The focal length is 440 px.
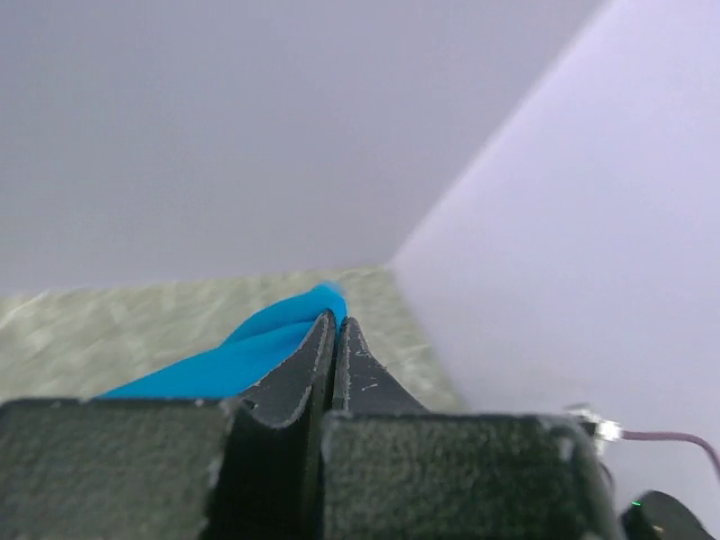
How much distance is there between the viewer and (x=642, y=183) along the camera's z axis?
0.641 m

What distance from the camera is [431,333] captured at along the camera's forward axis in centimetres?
96.7

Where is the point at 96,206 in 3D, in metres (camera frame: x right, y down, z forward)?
(-0.327, -0.083, 0.544)

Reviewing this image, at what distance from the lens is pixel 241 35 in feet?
1.496

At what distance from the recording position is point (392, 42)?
0.546m

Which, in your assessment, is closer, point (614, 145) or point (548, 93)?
point (614, 145)

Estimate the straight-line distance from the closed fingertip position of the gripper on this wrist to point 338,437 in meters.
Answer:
0.117

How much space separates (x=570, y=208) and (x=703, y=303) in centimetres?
23.0

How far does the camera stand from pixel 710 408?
1.966 feet

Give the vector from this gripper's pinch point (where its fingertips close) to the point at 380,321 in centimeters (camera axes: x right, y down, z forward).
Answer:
(5.2, 8.2, 76.7)

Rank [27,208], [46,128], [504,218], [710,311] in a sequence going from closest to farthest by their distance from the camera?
[46,128] → [27,208] → [710,311] → [504,218]

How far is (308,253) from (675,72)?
0.640m

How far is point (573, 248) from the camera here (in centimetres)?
72.4

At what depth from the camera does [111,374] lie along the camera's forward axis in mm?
590

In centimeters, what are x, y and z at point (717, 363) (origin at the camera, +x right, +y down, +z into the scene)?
(48.6, 12.3, 59.0)

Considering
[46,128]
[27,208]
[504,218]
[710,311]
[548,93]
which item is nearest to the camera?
[46,128]

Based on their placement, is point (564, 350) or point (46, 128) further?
point (564, 350)

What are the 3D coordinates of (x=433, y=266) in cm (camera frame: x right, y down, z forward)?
(16.2, -1.5, 95.0)

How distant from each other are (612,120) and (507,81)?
0.171 meters

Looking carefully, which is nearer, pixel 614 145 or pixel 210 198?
pixel 210 198

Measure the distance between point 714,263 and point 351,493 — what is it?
734 millimetres

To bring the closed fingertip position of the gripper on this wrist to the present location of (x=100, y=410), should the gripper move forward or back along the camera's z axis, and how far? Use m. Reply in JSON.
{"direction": "back", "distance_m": 0.116}

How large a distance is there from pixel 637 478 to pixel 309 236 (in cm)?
66.1

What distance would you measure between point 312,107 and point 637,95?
47.6cm

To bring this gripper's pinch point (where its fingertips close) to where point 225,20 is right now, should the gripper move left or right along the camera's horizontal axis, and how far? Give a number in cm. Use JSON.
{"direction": "left", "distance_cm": 12.7}

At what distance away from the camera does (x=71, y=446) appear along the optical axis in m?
0.032

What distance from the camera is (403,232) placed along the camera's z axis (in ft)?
3.145
